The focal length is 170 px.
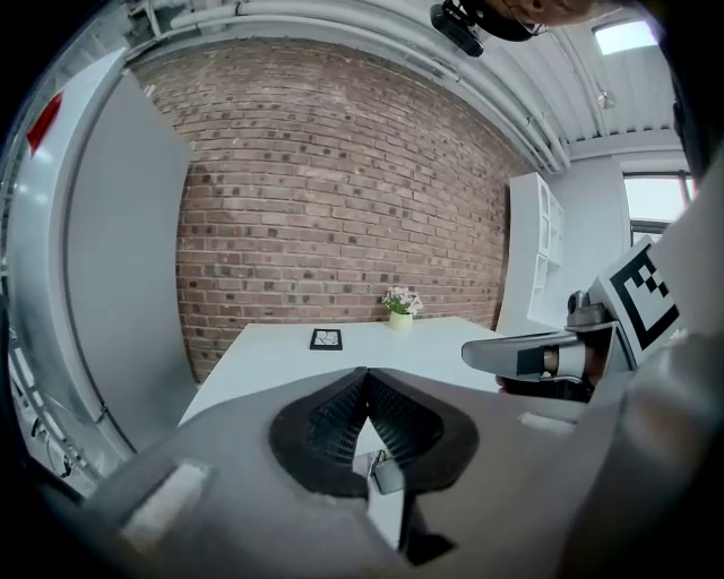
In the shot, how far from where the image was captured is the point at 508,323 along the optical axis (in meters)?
1.122

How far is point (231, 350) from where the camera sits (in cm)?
44.5

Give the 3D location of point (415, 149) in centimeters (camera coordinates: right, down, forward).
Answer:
(29.1, -77.8, 79.8)

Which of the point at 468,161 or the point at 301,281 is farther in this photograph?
the point at 468,161

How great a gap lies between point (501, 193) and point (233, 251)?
1.881m

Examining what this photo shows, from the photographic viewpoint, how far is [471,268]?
1.073 m

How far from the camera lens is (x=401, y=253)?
2.857 ft

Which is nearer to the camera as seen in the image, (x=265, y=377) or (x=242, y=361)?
(x=265, y=377)

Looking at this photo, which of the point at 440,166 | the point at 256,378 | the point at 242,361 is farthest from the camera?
the point at 440,166

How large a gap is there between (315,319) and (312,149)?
2.597 feet

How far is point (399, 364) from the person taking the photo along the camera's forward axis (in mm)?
498

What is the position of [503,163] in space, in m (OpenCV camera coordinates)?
(1.257, -1.112, 1.080)

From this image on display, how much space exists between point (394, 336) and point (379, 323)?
147 millimetres

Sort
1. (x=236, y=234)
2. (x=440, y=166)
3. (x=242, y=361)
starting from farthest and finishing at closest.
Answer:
(x=440, y=166), (x=236, y=234), (x=242, y=361)

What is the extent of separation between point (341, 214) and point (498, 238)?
4.109 feet

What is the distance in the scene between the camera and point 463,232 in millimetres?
998

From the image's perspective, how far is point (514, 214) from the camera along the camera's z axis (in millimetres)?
1065

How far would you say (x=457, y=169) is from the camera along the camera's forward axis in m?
0.912

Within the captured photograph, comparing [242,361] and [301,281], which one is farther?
[301,281]

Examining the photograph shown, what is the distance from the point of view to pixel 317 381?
3.42 inches

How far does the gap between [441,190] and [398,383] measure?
111.7cm

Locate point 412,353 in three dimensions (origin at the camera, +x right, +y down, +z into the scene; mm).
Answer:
(170, 239, 573)

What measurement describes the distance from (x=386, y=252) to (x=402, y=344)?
447 mm
